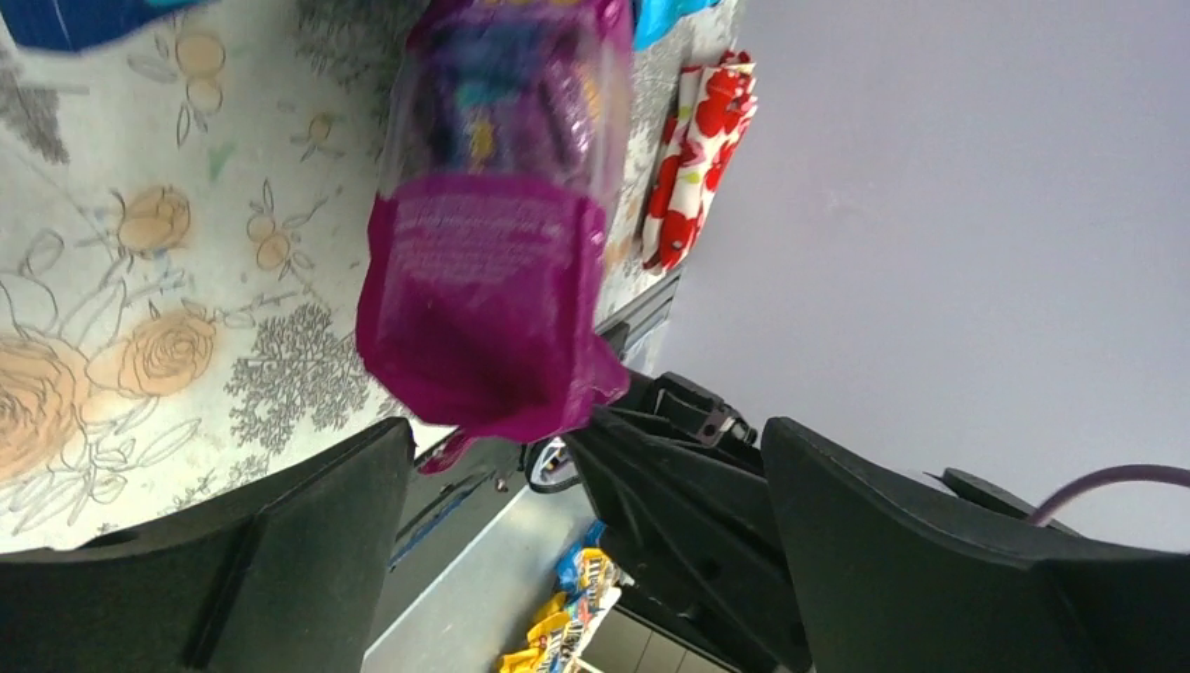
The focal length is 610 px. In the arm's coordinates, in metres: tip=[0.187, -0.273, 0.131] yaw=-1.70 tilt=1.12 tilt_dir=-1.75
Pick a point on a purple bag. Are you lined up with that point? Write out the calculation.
Purple bag: pixel (484, 351)
Going straight down, the gripper lands at: (564, 408)
Error right in the picture ~ -0.001 m
Error up in the picture ~ 0.014 m
Picture right, in the arm's axes = (cos(yaw), sin(yaw)) = (cos(-1.70), sin(-1.70)) = (-0.129, -0.992)
Picture up, in the arm's axes = (-sin(yaw), cos(yaw)) = (0.992, -0.129)
Move = error right * picture right + error up * picture up = -0.001 * (-0.129, -0.992) + 0.014 * (0.992, -0.129) = (0.014, -0.001) m
New position = tip + move = (0.187, -0.273) + (0.014, -0.001) = (0.201, -0.274) m
Distance to move = sqrt(0.014**2 + (-0.001)**2) = 0.014 m
Lined up (within 0.02 m)? 0.014 < 0.02, so yes
